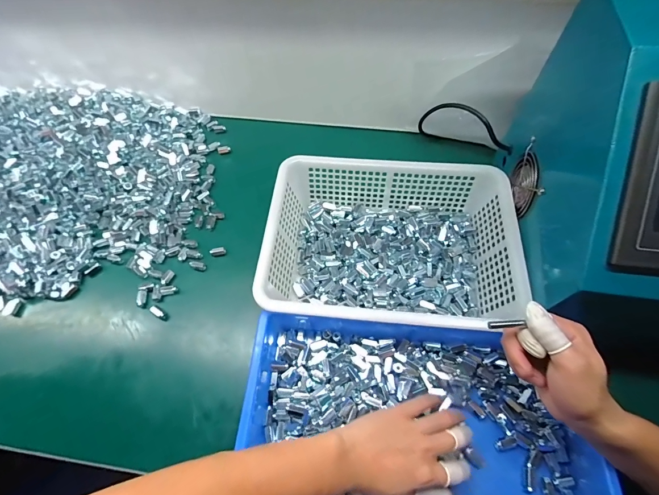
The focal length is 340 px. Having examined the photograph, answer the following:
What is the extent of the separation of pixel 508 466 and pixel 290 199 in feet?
1.379

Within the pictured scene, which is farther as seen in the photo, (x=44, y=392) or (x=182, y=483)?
(x=44, y=392)

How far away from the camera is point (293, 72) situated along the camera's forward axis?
576mm

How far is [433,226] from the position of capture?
1.660 feet

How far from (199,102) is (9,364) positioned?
0.506m

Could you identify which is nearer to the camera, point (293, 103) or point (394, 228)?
point (394, 228)

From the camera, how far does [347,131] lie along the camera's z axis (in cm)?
62.3

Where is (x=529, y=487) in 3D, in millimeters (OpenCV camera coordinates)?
(212, 254, 357)

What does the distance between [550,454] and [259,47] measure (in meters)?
0.702

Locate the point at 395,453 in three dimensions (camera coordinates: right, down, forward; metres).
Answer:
(0.063, 0.197, 0.322)

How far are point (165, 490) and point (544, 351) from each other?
31.9 cm

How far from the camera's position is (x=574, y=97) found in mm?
399

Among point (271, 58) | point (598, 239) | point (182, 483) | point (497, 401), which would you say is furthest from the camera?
point (271, 58)

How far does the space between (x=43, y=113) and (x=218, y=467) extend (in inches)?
27.12

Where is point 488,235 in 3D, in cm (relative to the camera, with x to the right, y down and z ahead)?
(21.9, -1.6, 46.1)

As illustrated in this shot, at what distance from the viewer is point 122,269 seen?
0.503 meters

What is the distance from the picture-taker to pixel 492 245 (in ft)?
1.477

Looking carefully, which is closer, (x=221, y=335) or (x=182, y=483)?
(x=182, y=483)

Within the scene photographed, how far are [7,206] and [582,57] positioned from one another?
781 millimetres

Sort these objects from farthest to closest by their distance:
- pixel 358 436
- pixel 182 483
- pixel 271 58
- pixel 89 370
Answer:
pixel 271 58
pixel 89 370
pixel 358 436
pixel 182 483

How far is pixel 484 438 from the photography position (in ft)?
1.261

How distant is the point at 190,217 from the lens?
53.9cm

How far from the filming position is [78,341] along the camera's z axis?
1.506 feet
